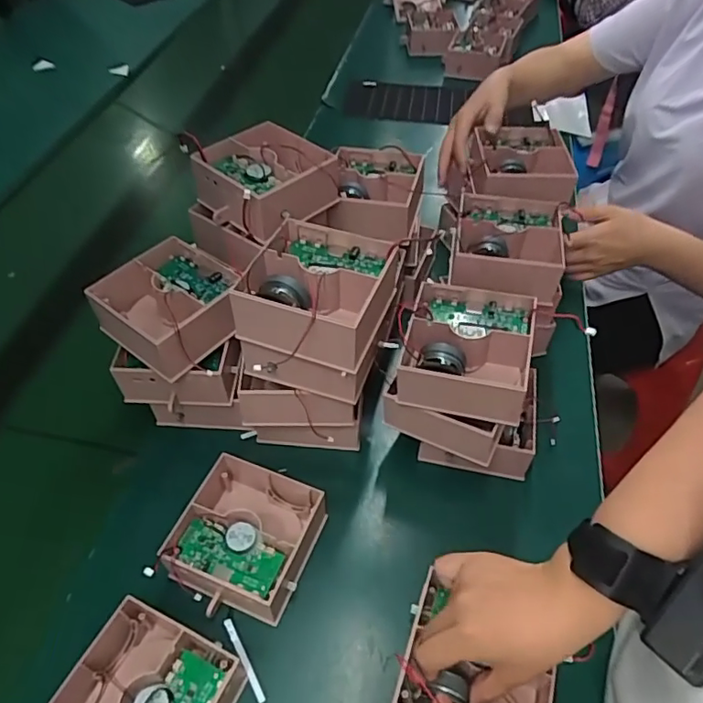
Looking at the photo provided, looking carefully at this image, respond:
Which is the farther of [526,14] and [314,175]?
[526,14]

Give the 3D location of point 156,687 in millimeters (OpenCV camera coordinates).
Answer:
(-134, 232, 383)

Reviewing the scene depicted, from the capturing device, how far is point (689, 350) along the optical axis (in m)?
0.95

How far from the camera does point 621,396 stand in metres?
1.37

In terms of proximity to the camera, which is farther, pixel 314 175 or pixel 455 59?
pixel 455 59

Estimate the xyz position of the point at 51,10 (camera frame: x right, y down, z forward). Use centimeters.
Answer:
(-72.5, -82.5, 134.2)

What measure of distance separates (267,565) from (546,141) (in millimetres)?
543

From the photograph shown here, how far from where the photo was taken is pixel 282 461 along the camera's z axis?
560 mm

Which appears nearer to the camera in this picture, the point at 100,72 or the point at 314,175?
the point at 314,175

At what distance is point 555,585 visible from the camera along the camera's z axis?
0.35 metres

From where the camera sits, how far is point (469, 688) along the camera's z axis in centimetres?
37.7

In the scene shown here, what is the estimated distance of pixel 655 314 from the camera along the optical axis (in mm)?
861

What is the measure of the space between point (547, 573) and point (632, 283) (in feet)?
2.03

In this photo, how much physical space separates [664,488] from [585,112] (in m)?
0.83

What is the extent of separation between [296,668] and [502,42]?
1059 mm

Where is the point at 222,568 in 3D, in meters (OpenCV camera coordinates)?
(-0.101, 0.171, 0.438)

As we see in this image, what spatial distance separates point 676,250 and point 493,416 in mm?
347

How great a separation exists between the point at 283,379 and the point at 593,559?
26.2cm

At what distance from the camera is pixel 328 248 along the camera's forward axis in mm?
467

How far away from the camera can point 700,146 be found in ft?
2.15

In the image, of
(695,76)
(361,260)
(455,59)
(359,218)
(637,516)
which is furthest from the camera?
(455,59)

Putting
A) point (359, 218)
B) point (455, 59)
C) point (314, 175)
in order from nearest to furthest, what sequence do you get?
point (314, 175), point (359, 218), point (455, 59)

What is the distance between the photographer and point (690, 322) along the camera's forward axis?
2.816 feet
